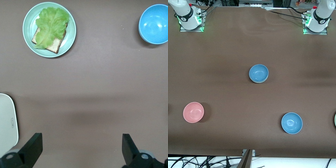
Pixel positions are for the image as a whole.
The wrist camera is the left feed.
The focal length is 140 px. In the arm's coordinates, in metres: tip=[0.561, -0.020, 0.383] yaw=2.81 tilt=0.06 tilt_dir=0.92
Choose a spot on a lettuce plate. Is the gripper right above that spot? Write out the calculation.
Lettuce plate: pixel (49, 29)
Where the gripper would land: (90, 87)
Error right in the picture ~ -0.143 m
Error up in the picture ~ 0.216 m
Picture right, in the arm's axes = (cos(yaw), sin(yaw)) = (cos(2.81), sin(2.81)) = (-0.946, 0.326)
Picture up, in the arm's axes = (-sin(yaw), cos(yaw)) = (-0.326, -0.946)
Move = error right * picture right + error up * picture up = -0.143 * (-0.946, 0.326) + 0.216 * (-0.326, -0.946) = (0.065, -0.251) m
New position = tip + move = (0.561, -0.020) + (0.065, -0.251) = (0.626, -0.271) m
Distance to move = sqrt(0.065**2 + (-0.251)**2) = 0.259 m
Lined up (within 0.02 m)? 0.259 >= 0.02, so no
